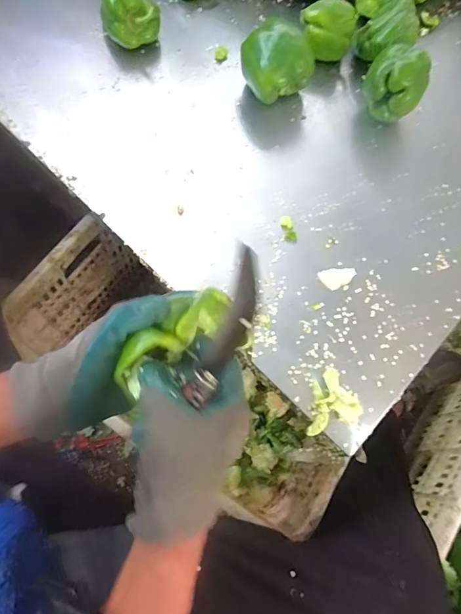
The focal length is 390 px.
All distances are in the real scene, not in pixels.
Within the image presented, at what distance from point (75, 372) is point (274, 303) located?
0.833 feet

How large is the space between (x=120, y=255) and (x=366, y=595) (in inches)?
24.78

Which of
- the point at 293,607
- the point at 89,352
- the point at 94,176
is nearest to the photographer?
the point at 89,352

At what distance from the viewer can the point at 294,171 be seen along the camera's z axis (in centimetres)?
56.3

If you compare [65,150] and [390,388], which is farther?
[65,150]

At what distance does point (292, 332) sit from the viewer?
472 millimetres

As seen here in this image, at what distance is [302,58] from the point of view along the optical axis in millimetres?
549

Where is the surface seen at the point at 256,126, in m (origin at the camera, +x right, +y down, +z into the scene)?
(0.041, -0.282, 0.602)

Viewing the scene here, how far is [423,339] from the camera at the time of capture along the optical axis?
1.566 feet

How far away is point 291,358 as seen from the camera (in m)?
0.46

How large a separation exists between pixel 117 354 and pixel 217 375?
88 mm

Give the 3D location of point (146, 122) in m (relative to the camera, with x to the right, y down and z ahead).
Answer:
(-0.125, -0.276, 0.577)

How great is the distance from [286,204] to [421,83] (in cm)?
27.3

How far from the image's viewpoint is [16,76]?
598mm

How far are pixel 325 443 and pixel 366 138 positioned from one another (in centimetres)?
45.8

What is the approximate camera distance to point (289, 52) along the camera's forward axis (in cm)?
54.0

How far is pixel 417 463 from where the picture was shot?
69.1 centimetres

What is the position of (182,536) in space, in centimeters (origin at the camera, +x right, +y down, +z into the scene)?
(-3.5, 16.8, 28.3)

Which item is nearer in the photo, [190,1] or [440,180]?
[440,180]

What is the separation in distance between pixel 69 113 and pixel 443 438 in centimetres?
80.7

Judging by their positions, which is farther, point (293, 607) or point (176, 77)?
point (176, 77)

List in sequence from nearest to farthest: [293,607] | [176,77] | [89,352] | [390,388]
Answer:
1. [89,352]
2. [293,607]
3. [390,388]
4. [176,77]

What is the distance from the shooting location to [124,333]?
0.32 meters
